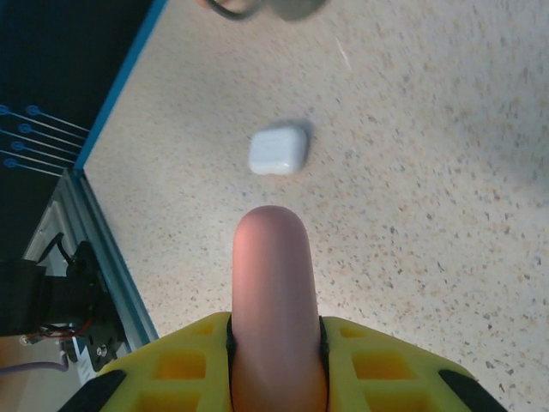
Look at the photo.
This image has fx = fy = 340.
I need the actual distance from the surface at (123,374) to the surface at (258,254), not the on-screen one. (in centimetres) Round it. Use a full sentence.

The surface at (123,374) and the surface at (258,254) sit about 4 cm from each other.

Distance, the surface at (284,318) to the surface at (354,221)? (in centimetres) Round it. Use a full sentence.

The distance from the surface at (284,318) to the surface at (354,221) is 19 cm.

Quick one: depth of the surface at (354,221)? (in centimetres) Round it. Use a full sentence.

The picture puts the surface at (354,221) at a depth of 26 cm.

Please estimate how far the surface at (387,304) lies from the surface at (14,357). (in centimetres) Round it. Use a full sentence.

As the crow flies, the surface at (387,304) to the surface at (14,357) is 74 cm.

depth from camera for the surface at (284,318)
(in centimetres) Round it. Tell me briefly.

The depth of the surface at (284,318) is 7 cm.

Tell me the distance from the camera to the surface at (372,103). (in centimetres) Round it. Use a full sentence.

The distance between the lens and the surface at (372,103) is 27 cm.

Need to know the nearer one: the surface at (387,304) or the surface at (14,357). Use a full sentence.

Between the surface at (387,304) and the surface at (14,357), the one closer to the camera is the surface at (387,304).

